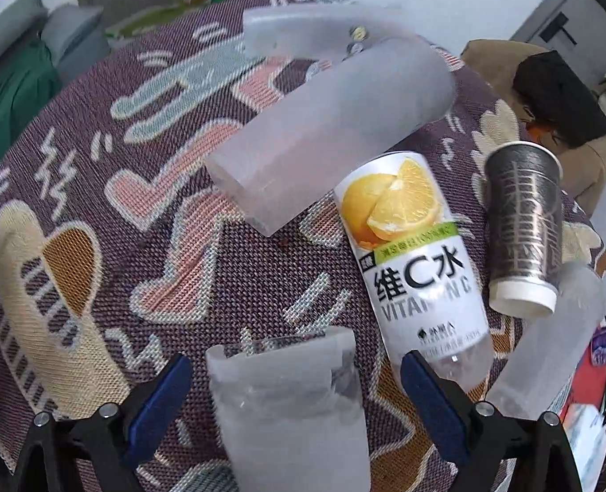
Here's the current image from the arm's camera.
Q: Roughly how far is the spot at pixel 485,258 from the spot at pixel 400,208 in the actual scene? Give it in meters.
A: 0.142 m
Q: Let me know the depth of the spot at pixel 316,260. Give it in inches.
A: 6.7 in
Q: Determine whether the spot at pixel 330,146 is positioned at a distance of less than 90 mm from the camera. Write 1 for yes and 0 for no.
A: 0
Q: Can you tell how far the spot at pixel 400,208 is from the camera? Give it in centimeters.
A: 12.5 cm
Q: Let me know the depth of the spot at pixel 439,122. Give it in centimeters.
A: 24.8 cm
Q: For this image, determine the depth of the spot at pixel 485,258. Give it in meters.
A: 0.204 m
